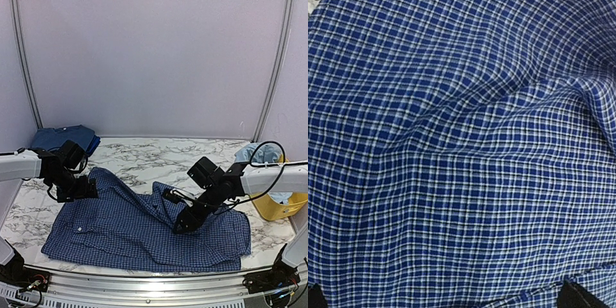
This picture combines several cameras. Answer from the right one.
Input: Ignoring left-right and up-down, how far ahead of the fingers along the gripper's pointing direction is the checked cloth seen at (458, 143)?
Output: The checked cloth seen at (458, 143): 74 millimetres.
